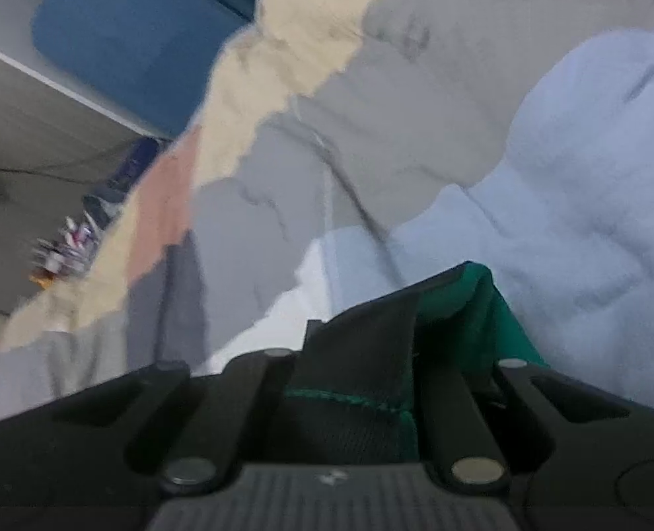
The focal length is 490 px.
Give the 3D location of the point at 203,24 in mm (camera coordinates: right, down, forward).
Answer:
(-328, -620, 1143)

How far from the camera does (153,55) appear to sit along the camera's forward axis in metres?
1.178

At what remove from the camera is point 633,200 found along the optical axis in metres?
0.139

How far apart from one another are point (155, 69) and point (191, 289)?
995mm

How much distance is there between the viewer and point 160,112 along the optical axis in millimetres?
1296

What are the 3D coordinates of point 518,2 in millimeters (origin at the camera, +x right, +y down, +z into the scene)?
(90, -122, 195)

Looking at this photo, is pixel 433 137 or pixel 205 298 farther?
pixel 205 298

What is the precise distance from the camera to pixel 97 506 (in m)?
0.050

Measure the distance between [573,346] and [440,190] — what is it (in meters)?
0.103

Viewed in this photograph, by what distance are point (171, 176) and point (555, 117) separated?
0.533m

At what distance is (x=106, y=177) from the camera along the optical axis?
1.389 m

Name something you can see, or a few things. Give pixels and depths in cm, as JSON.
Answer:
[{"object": "patchwork quilt", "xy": [625, 174], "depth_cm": 14.1}, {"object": "blue cushion", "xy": [117, 29], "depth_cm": 111.4}]

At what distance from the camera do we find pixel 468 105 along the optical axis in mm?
223

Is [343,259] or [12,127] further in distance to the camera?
[12,127]

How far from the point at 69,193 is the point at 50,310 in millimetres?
779

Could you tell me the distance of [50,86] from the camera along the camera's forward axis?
1156 mm

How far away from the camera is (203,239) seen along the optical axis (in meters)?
0.451
